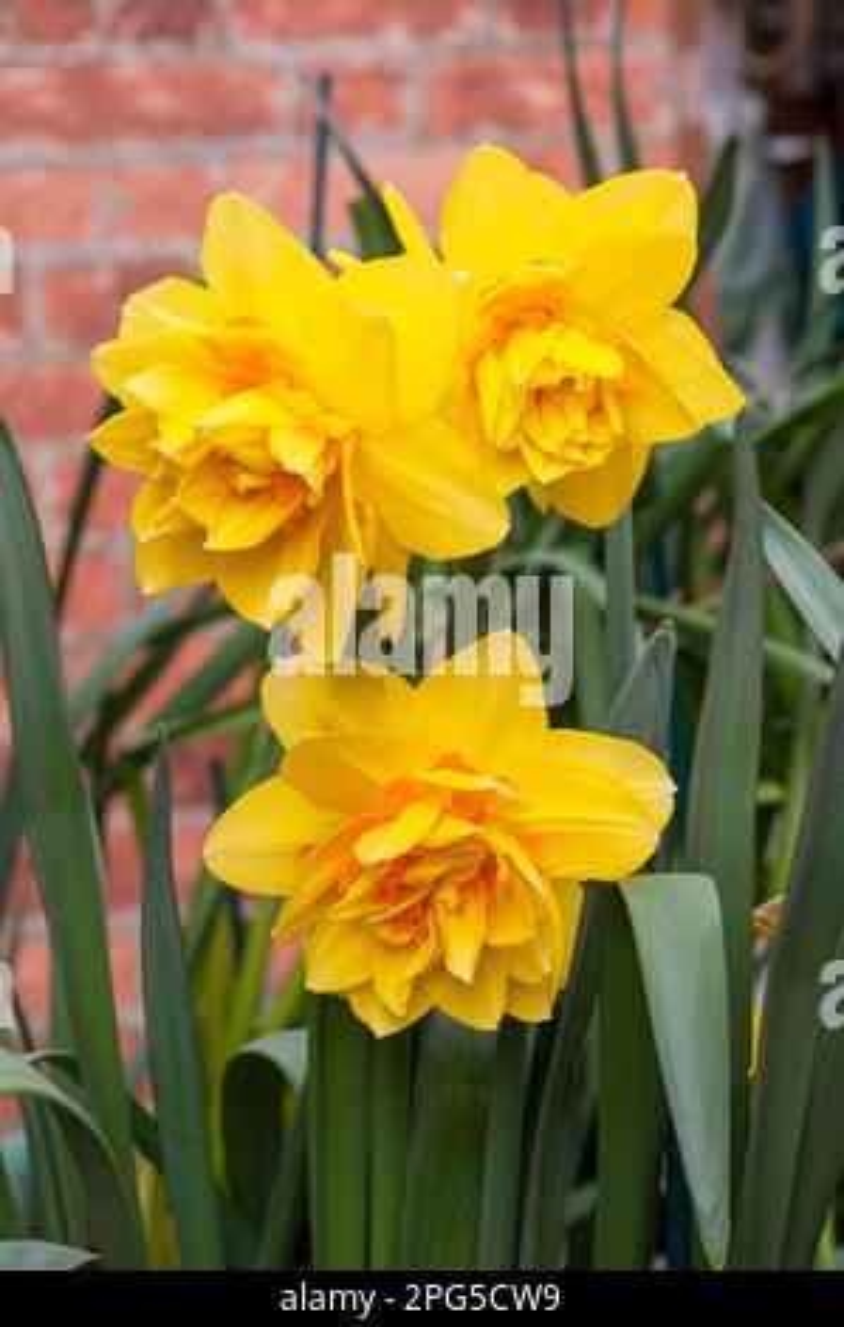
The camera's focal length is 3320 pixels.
[request] Work out how far the green strap-like leaf @ <732, 766> is from the camera's viewpoint.
[reply] roughly 76.0 cm
[request] Work out how far the yellow petal @ <594, 806> is from the camera's viewpoint.
[reply] roughly 70.5 cm
[request] Work out how far the ruffled flower center @ <430, 887> is from the camera's viewpoint.
[reply] roughly 69.4 cm
